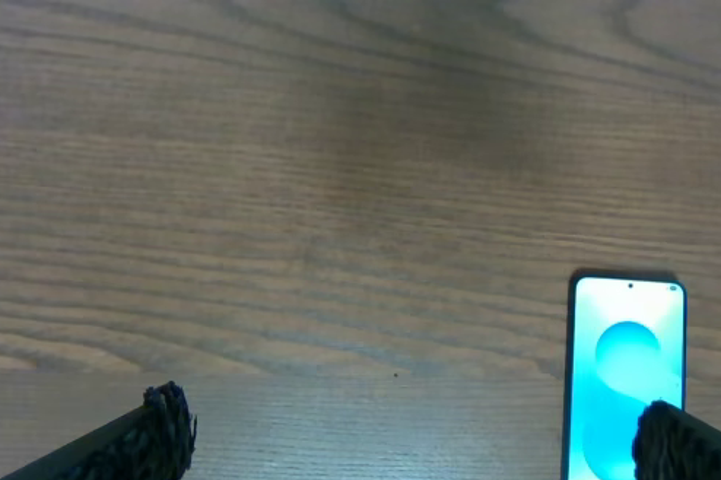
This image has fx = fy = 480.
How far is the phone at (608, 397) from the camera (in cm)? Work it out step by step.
True size ≈ 7.6 cm
Opposite edges: (565, 396), (683, 401)
Size in pixels = √((683 − 565)² + (401 − 396)²) = 118 px
Depth = focal length × true size / size in pixels = 480 × 7.6 / 118 = 30.9 cm
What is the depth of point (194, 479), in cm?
27.6
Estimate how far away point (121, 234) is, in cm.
28.5
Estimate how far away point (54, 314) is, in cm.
27.7
